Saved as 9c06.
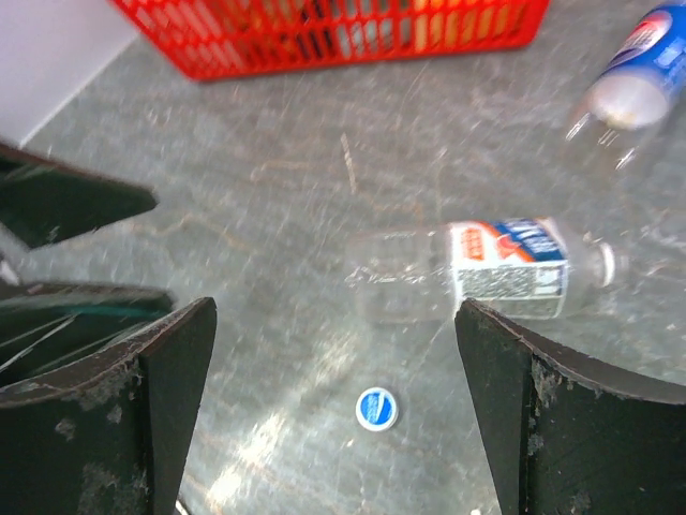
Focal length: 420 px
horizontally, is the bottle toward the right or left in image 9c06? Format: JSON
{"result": "right"}
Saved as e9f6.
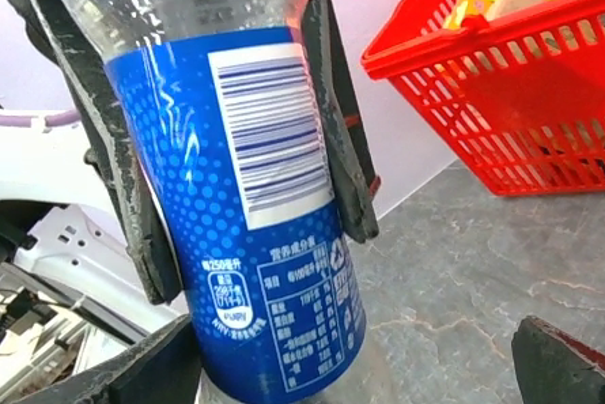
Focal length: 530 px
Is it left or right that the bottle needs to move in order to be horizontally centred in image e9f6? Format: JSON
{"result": "right"}
